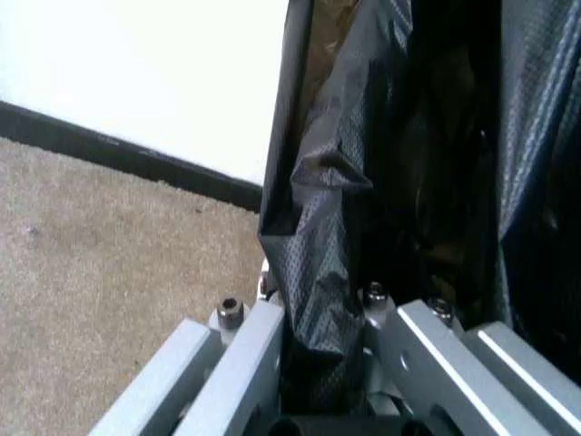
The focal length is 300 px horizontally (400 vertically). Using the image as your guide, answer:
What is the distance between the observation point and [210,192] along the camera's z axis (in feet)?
1.800

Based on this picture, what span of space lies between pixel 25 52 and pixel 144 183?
0.207m

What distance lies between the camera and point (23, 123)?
1.549 ft

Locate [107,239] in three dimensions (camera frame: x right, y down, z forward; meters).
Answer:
(-0.285, 0.020, 0.457)

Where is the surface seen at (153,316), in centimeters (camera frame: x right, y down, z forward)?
(-19.8, 10.3, 42.7)

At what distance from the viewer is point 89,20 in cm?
38.2

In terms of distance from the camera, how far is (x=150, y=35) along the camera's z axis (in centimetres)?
39.1

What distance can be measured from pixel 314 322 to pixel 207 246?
1.473 feet

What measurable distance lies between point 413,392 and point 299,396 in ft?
0.106

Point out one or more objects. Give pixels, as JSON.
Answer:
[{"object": "bag", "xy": [336, 210]}]

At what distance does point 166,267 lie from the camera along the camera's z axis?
1.535 ft

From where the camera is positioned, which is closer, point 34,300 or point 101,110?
point 34,300

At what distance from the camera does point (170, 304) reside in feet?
1.455

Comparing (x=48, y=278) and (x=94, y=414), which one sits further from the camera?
(x=48, y=278)

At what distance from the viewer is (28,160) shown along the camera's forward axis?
18.83 inches

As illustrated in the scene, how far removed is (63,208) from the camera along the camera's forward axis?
45.9 centimetres

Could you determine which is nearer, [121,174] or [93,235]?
[93,235]

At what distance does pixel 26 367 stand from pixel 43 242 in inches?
5.40
